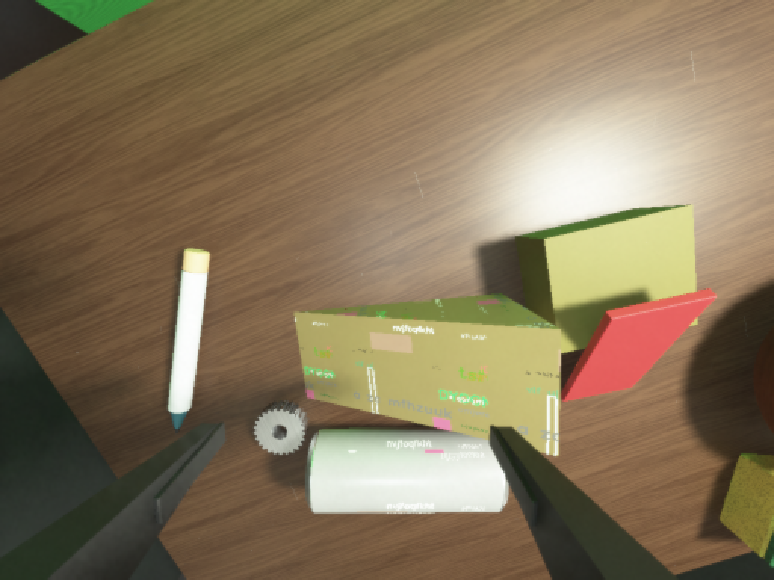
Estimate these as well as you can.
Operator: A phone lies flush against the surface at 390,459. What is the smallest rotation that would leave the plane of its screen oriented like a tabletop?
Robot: 51°
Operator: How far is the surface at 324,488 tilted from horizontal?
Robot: 15°
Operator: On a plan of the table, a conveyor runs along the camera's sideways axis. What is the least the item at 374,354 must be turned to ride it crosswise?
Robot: 84°
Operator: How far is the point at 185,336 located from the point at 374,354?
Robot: 0.135 m
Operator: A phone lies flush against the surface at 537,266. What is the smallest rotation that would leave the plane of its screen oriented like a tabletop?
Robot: 90°
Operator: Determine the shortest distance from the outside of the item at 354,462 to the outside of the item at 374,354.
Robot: 0.019 m
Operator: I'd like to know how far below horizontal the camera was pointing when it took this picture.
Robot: 78°
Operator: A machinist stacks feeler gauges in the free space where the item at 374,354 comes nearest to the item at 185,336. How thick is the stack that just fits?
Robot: 0.063 m
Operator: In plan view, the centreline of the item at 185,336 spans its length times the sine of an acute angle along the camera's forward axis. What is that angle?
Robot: 77°
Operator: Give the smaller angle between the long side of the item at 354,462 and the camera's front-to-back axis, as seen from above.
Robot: 89°
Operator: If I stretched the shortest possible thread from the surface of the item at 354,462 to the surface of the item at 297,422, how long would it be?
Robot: 0.008 m
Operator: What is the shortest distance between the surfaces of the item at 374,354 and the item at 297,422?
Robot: 0.009 m
